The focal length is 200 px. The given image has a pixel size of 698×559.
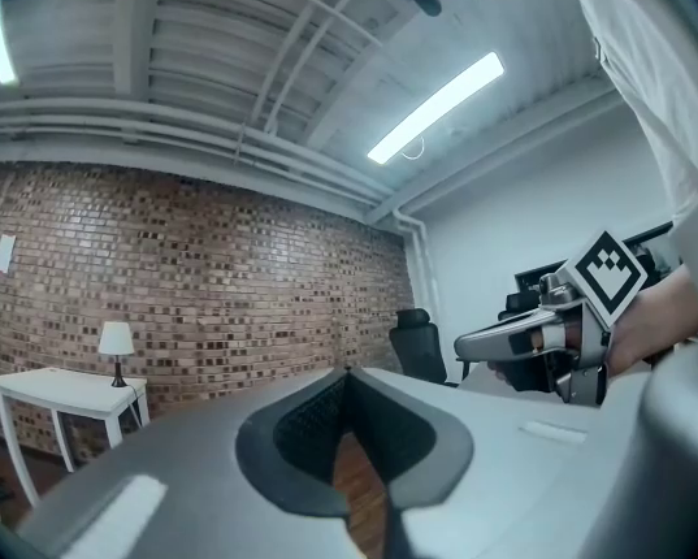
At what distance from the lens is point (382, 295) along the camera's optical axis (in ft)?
8.15

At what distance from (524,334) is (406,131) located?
1623 mm

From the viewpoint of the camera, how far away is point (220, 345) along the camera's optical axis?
125.5 centimetres

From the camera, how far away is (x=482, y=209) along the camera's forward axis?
2081mm

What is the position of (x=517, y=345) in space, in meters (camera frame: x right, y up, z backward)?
(0.147, -0.058, -0.137)

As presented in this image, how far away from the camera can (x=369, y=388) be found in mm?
88

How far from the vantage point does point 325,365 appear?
1752 mm

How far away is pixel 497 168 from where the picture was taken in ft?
6.25

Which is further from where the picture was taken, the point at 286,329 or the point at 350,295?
the point at 350,295

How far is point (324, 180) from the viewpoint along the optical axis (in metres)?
2.13

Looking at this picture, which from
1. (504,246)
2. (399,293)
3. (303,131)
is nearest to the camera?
(303,131)

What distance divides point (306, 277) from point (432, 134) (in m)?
2.13

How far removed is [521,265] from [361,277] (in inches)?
72.42

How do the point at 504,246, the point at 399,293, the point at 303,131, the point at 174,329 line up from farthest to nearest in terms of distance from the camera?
1. the point at 399,293
2. the point at 504,246
3. the point at 303,131
4. the point at 174,329

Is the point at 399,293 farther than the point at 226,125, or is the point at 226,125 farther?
the point at 399,293

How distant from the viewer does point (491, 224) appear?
2004 millimetres

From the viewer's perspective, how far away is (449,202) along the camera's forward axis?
2.42 metres

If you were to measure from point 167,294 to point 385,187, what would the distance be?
2.38 m

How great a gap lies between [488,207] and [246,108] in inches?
111.92

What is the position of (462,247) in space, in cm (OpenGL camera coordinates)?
(144.1, 39.6, -228.8)

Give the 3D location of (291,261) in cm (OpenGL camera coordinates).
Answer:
(-53.8, 16.4, -179.7)

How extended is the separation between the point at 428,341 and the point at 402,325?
301 mm

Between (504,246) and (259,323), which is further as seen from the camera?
(504,246)
